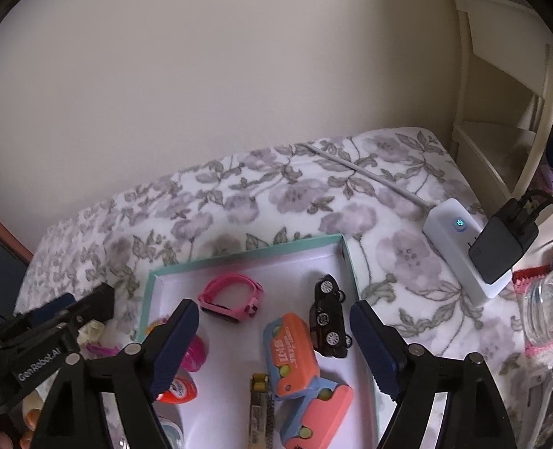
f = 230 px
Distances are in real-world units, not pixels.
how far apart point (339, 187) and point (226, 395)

About 10.9 inches

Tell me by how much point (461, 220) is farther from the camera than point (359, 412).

About 2.0 inches

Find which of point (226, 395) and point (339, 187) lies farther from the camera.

Point (339, 187)

